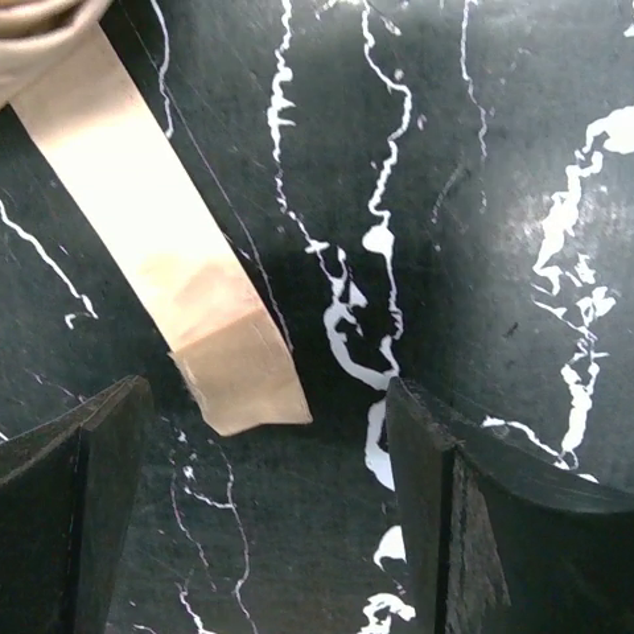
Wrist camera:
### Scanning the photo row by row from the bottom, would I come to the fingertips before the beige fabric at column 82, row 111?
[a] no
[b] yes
[b] yes

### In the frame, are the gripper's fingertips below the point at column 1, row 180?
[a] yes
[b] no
[a] yes

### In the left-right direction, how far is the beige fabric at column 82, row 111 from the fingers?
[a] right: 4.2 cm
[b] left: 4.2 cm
[b] left: 4.2 cm

